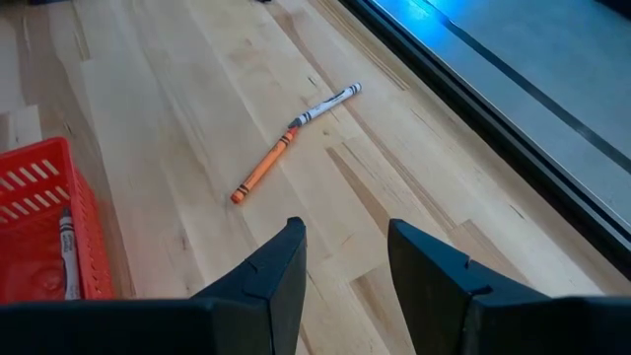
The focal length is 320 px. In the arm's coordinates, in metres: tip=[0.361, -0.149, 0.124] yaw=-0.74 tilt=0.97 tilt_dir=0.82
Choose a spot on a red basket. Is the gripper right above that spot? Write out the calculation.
Red basket: at (39, 217)
Going straight down, the gripper lands at: (333, 315)
Gap right in the picture ~ -0.225 m
Gap up in the picture ~ 0.065 m
Picture right, in the arm's axes = (cos(yaw), sin(yaw)) = (cos(-0.74), sin(-0.74)) = (0.738, -0.674)
Picture up, in the arm's axes = (-sin(yaw), cos(yaw)) = (0.674, 0.738)
Move = gap right * picture right + gap up * picture up = -0.225 * (0.738, -0.674) + 0.065 * (0.674, 0.738) = (-0.122, 0.200) m
Target = tip + move = (0.361, -0.149) + (-0.122, 0.200) = (0.239, 0.051) m
Distance to move = sqrt((-0.122)**2 + 0.200**2) = 0.234 m
Lined up (within 0.02 m)? 0.234 >= 0.02, so no
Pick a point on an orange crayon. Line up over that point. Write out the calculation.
Orange crayon: at (264, 171)
Going straight down, the gripper lands at: (333, 315)
Gap right in the picture ~ -0.057 m
Gap up in the picture ~ 0.114 m
Picture right, in the arm's axes = (cos(yaw), sin(yaw)) = (cos(-0.74), sin(-0.74)) = (0.738, -0.674)
Picture up, in the arm's axes = (-sin(yaw), cos(yaw)) = (0.674, 0.738)
Move = gap right * picture right + gap up * picture up = -0.057 * (0.738, -0.674) + 0.114 * (0.674, 0.738) = (0.035, 0.123) m
Target = tip + move = (0.361, -0.149) + (0.035, 0.123) = (0.396, -0.026) m
Distance to move = sqrt(0.035**2 + 0.123**2) = 0.128 m
Lined up already (within 0.02 m)? 0.128 >= 0.02, so no
